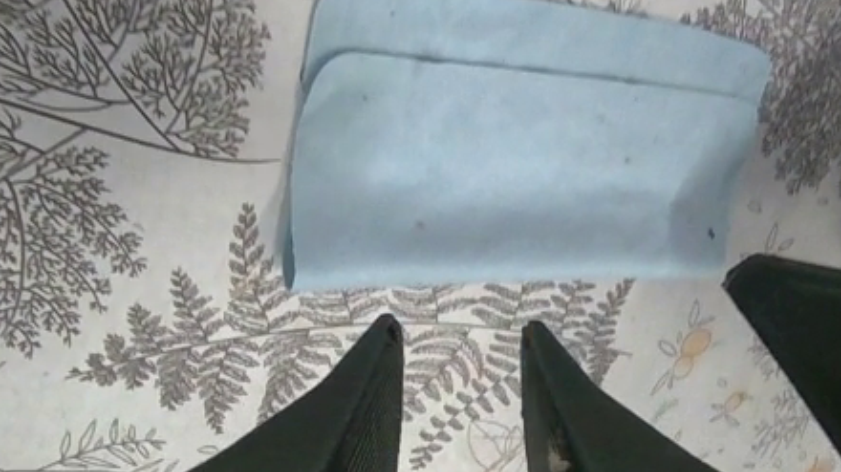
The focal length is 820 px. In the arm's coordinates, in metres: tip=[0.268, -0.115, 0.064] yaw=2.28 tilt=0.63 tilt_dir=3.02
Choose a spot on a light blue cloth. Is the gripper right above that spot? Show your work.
Light blue cloth: at (524, 128)
Spot straight below the gripper: (349, 210)
Error right in the picture ≈ 0.047 m
Error up in the picture ≈ 0.013 m
Picture right, in the arm's axes = (cos(yaw), sin(yaw)) = (cos(2.28), sin(2.28)) = (-0.651, 0.759)
Picture up, in the arm's axes = (-sin(yaw), cos(yaw)) = (-0.759, -0.651)
Move = error right · picture right + error up · picture up = 0.047 · (-0.651, 0.759) + 0.013 · (-0.759, -0.651) = (-0.040, 0.027) m
Goal = tip + move = (0.268, -0.115) + (-0.040, 0.027) = (0.228, -0.088) m
Length of the move = √((-0.040)² + 0.027²) = 0.048 m
Lined up (within 0.02 m)? 0.048 ≥ 0.02, so no
